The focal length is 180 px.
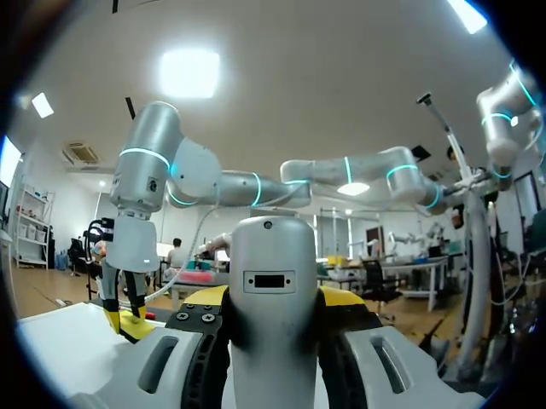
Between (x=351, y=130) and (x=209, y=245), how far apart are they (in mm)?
2351

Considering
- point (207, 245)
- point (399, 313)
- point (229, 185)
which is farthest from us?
point (399, 313)

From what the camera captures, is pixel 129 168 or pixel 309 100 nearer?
pixel 129 168

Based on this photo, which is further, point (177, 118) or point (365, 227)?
point (365, 227)

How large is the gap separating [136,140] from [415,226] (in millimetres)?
5455

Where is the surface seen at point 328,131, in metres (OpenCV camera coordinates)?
(0.726, -1.141, 2.346)

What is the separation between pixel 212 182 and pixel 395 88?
2280 mm

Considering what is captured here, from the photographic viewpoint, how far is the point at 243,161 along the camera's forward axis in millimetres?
3151

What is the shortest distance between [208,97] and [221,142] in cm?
94.0

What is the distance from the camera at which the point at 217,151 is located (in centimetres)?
279.8

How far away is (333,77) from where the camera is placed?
144.8cm

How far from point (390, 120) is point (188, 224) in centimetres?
507.7

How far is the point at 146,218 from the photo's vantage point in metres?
0.234

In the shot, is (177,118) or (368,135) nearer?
(177,118)

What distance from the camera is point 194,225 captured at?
463.0cm

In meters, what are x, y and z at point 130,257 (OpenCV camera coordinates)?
(-0.204, 0.065, 0.183)

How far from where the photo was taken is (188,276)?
127.1cm

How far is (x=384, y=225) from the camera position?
5.272 meters

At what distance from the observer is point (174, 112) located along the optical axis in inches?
10.11

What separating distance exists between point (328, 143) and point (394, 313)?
2.875m

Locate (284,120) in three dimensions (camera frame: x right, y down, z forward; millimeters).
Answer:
(94, -1195, 2171)

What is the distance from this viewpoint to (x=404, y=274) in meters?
3.041

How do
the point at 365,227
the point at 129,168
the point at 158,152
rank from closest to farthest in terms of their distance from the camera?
the point at 129,168
the point at 158,152
the point at 365,227
